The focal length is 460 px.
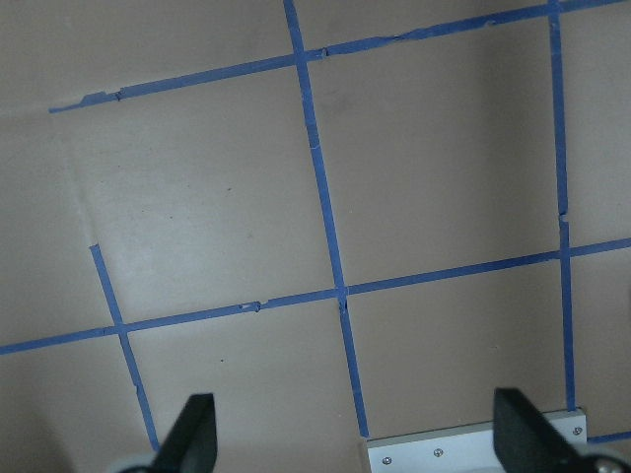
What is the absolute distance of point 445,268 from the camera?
48.6cm

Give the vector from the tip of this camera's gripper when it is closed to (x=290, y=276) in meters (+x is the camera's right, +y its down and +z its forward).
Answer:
(-0.041, -0.015, 0.329)

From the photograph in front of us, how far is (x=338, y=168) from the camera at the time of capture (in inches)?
18.06

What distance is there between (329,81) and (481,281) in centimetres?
26.0

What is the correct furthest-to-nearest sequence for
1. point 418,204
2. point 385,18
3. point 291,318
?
point 291,318, point 418,204, point 385,18

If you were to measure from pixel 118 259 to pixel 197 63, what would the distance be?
218 mm

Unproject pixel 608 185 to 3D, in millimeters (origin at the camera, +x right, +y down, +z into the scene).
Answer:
(294, -51, 461)

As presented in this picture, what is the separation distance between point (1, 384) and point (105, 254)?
212 millimetres

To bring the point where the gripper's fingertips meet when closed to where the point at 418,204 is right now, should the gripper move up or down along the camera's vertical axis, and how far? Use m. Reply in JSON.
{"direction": "up", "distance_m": 0.090}

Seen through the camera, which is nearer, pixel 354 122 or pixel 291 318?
pixel 354 122

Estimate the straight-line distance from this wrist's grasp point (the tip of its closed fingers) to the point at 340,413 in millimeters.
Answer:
401

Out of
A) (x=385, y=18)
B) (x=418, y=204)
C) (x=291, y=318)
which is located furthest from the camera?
(x=291, y=318)

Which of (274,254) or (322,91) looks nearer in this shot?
(322,91)

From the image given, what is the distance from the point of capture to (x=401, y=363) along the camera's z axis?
0.515 metres

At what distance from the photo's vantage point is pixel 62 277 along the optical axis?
490 millimetres

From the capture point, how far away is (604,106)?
17.38 inches

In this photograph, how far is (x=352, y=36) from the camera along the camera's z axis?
1.400ft

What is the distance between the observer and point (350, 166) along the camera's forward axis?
1.502 feet

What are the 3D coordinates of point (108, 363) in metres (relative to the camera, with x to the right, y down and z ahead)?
(-0.236, 0.143, 0.517)

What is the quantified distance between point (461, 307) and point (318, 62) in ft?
0.966

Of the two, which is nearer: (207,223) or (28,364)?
(207,223)

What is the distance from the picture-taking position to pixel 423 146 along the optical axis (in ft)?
1.485

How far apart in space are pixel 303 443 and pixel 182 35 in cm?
46.2

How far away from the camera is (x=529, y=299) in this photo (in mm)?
494

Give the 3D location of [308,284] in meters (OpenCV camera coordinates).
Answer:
(-0.010, 0.051, 0.491)

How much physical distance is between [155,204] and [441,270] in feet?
1.001

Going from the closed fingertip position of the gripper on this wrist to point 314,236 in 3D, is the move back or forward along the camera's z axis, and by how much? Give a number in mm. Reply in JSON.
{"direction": "forward", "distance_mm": 317}
